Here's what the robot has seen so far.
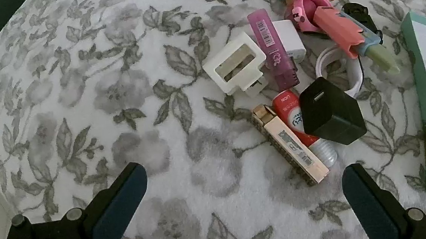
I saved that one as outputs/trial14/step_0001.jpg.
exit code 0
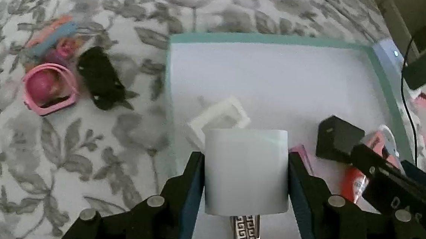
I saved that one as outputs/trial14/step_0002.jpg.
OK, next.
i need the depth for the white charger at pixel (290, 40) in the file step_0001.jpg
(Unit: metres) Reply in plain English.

Somewhere near 0.227 meters.

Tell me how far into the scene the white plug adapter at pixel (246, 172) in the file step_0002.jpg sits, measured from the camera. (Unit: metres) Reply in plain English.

It's 0.106 meters away.

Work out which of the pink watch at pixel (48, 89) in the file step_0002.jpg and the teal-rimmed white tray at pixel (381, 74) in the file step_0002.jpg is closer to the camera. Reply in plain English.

The pink watch is the nearer one.

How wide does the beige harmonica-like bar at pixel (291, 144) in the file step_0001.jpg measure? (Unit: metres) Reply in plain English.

Somewhere near 0.019 meters.

